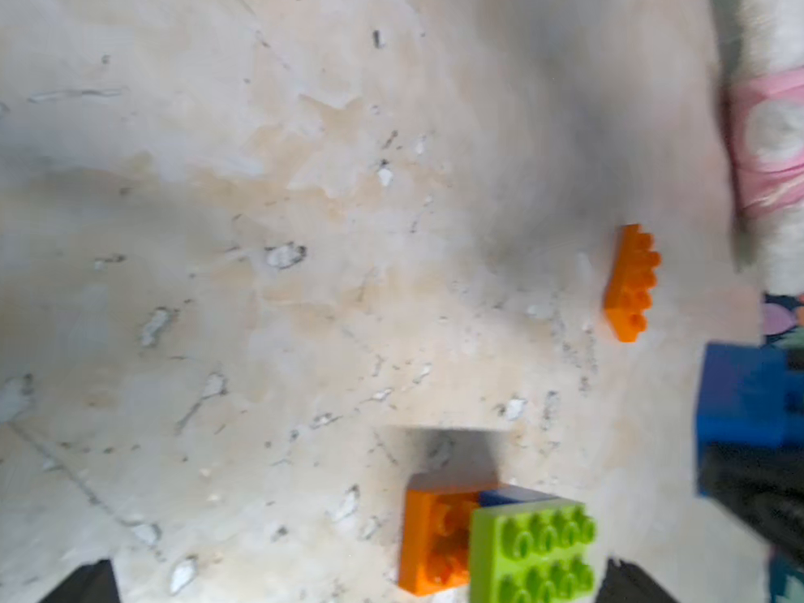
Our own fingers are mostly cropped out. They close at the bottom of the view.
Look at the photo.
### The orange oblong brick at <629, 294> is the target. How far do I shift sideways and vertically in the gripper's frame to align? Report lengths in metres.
To line the gripper up with the orange oblong brick at <629, 294> in its own frame, it should move 0.157 metres to the right and 0.064 metres down.

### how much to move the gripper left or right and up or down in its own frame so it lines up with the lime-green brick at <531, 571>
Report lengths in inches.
The sideways and vertical offset from the gripper's axis to the lime-green brick at <531, 571> is 2.2 inches to the right and 2.9 inches down.

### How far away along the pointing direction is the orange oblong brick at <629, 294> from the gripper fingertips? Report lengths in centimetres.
About 22.3 centimetres along the axis.

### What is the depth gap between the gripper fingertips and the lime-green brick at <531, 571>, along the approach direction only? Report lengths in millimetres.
Looks like 58 millimetres.

